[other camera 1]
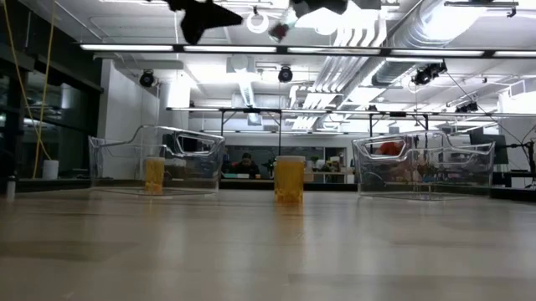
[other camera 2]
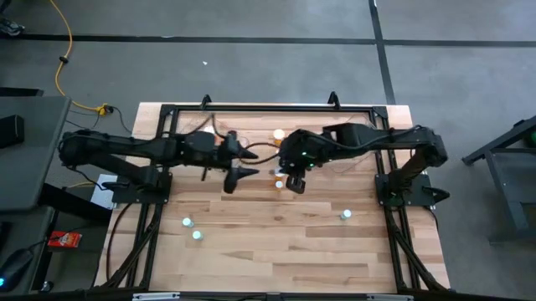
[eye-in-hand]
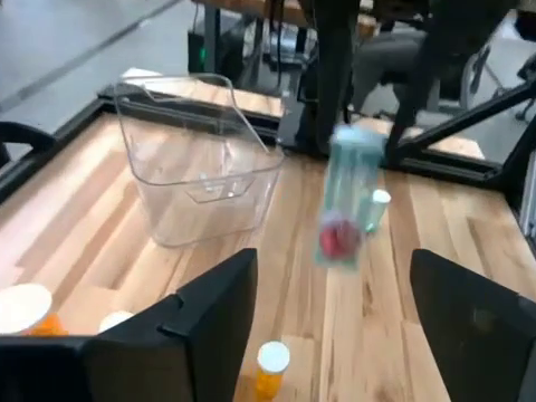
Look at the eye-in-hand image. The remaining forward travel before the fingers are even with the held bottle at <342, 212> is 7 cm.
